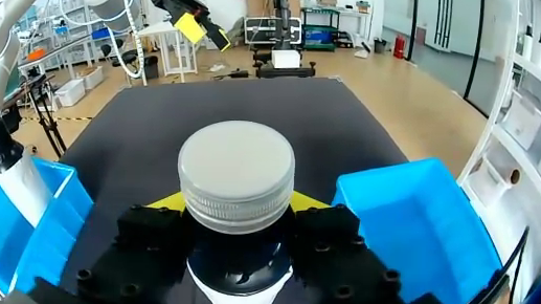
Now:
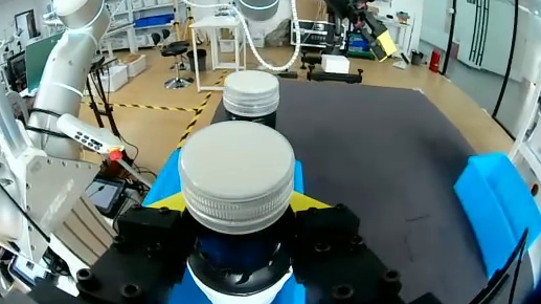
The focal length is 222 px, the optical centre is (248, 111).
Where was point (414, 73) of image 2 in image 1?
[378, 62]
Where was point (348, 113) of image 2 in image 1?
[212, 114]
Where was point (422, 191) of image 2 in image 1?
hidden
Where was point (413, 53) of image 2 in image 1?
[376, 42]
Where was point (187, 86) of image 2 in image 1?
hidden
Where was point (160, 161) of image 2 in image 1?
hidden
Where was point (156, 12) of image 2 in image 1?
hidden
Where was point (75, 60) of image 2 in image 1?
out of view
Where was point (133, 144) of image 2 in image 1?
hidden
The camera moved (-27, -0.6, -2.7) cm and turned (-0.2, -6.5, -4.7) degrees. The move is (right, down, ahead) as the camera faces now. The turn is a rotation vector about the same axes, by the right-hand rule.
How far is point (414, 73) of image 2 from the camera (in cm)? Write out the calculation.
Same point in image 1: (378, 62)
Lens distortion: too large to triangulate
Estimated depth ≈ 296.4 cm
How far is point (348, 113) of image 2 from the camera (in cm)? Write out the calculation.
Same point in image 1: (212, 114)
Lens distortion: too large to triangulate
Estimated depth ≈ 50.6 cm
